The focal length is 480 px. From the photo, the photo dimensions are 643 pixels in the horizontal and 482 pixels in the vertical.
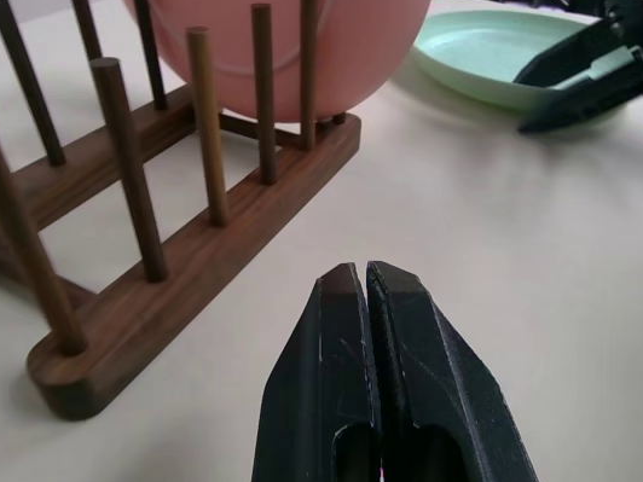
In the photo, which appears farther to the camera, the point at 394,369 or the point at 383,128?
the point at 383,128

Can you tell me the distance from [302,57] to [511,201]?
13.4 cm

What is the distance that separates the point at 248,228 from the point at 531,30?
0.397 m

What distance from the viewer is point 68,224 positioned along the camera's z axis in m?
0.231

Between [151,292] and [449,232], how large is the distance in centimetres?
14.2

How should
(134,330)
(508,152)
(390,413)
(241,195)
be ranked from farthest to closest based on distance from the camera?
(508,152), (241,195), (134,330), (390,413)

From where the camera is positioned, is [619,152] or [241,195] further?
[619,152]

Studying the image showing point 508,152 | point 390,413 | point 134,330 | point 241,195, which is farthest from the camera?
point 508,152

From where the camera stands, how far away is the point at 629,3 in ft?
0.878

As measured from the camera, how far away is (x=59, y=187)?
9.03 inches

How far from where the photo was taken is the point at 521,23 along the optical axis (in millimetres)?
463

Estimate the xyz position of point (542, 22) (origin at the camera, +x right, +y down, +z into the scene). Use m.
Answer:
(0.213, -0.212, 0.456)

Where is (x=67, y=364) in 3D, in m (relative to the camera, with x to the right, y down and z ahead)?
(-0.081, 0.039, 0.150)

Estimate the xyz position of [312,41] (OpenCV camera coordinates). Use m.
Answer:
(-0.004, -0.091, 0.216)

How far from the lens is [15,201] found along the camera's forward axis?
0.122 meters

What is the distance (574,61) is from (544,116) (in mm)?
51

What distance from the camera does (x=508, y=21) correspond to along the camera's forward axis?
466 mm

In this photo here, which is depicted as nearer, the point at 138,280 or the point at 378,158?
the point at 138,280

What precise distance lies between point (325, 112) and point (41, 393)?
0.188 metres

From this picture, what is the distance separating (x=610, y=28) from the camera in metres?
0.294

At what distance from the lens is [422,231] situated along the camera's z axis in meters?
0.238

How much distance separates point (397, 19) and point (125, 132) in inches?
5.58

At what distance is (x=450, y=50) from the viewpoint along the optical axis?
0.430 metres
